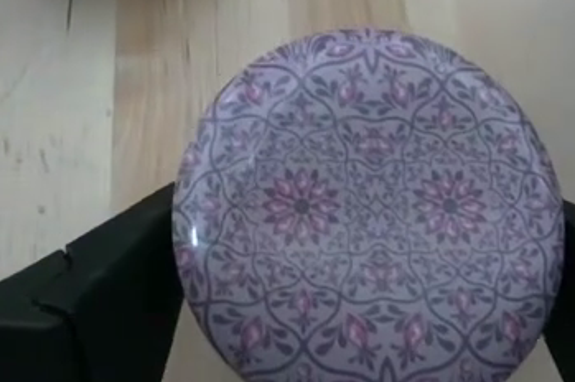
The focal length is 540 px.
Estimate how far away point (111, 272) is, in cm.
6.9
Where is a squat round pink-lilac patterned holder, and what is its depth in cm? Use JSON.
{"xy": [369, 216], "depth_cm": 8.0}
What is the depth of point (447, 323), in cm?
7.6
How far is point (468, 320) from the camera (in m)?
0.076
